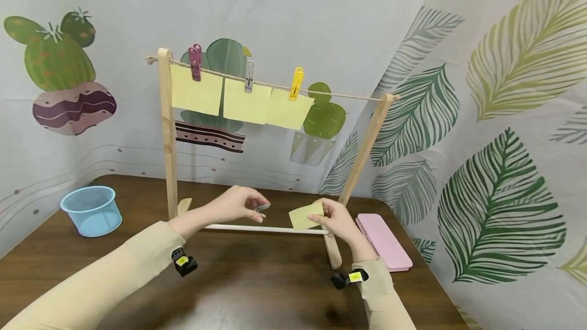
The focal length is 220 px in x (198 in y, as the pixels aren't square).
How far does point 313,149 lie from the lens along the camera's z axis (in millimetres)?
661

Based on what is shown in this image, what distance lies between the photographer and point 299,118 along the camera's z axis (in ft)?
1.33

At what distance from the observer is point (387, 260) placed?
587 mm

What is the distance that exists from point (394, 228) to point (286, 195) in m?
0.40

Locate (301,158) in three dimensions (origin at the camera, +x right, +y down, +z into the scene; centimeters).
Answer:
(2.3, -2.3, 68.0)

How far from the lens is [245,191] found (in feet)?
1.37

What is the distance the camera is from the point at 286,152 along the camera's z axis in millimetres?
667

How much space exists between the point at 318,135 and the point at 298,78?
0.962ft

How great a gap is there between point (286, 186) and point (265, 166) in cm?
13.0

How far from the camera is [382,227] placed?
66.5 centimetres

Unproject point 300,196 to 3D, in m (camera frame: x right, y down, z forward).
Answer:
(0.024, 0.137, 0.840)

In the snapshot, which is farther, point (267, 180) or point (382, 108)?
point (267, 180)

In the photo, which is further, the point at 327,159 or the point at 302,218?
the point at 327,159

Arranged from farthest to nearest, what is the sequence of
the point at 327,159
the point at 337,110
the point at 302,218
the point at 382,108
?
the point at 327,159 > the point at 337,110 > the point at 302,218 > the point at 382,108

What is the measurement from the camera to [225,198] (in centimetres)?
39.5

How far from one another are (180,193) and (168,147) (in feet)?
1.19

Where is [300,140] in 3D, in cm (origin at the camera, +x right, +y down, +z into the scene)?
(1.9, -8.0, 63.4)

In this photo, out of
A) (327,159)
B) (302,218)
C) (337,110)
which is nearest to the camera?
(302,218)

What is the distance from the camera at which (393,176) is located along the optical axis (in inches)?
30.43

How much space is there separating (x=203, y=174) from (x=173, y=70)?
1.464ft

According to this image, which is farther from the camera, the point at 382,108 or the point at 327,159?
the point at 327,159

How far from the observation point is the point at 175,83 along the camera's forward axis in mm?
347

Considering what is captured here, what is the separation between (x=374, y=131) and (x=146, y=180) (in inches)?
27.67
